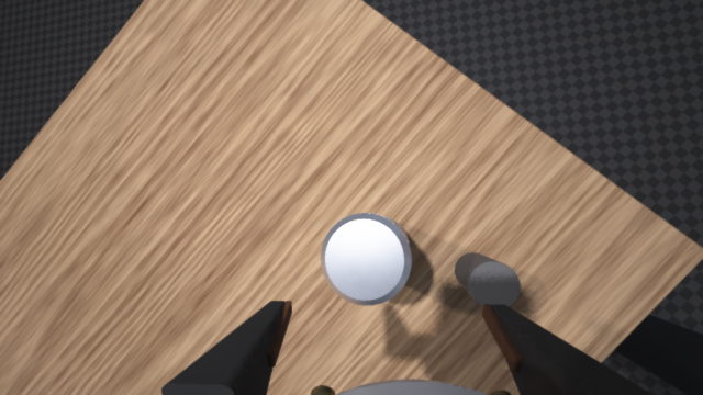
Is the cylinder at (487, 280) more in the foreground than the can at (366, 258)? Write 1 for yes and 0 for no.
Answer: 0
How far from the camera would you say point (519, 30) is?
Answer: 1.007 metres.
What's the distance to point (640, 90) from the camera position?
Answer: 0.929 metres.
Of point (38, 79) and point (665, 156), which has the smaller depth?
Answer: Point (665, 156).
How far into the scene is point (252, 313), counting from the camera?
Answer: 0.320 metres.
